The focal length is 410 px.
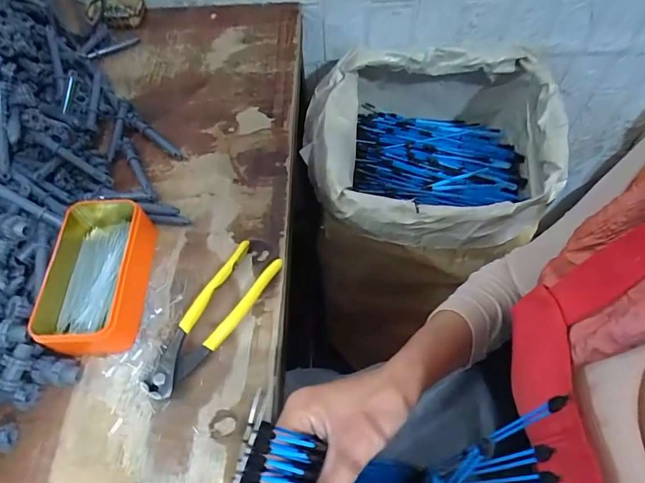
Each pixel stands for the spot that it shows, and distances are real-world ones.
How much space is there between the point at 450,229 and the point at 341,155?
16.9 cm

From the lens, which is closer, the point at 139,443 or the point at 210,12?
the point at 139,443

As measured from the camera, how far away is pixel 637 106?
823 mm

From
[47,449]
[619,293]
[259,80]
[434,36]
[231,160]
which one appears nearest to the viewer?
[619,293]

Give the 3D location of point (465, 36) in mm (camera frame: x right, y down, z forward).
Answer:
(247, -356, 710)

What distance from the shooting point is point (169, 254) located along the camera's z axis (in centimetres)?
43.1

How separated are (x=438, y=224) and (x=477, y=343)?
0.518ft

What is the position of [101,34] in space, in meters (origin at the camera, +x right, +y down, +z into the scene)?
(-0.321, -0.301, 0.595)

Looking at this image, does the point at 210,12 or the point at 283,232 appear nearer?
the point at 283,232

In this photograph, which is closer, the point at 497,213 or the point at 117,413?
the point at 117,413

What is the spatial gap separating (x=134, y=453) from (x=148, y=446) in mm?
12

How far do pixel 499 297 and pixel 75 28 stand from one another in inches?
25.60

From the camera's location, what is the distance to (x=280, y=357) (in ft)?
1.25

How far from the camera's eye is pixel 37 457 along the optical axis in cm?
34.1

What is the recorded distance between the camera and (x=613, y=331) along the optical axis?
0.770 ft

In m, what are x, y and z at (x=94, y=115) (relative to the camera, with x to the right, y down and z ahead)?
(-0.282, -0.156, 0.505)

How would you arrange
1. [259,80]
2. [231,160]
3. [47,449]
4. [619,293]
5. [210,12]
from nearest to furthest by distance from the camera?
[619,293], [47,449], [231,160], [259,80], [210,12]

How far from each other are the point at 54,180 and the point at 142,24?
29.7 centimetres

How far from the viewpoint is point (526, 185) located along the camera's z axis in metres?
0.73

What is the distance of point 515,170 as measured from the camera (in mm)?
739

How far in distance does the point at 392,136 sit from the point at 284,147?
12.62 inches

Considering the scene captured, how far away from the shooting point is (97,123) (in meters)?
0.50

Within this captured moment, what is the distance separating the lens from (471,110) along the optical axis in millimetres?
811
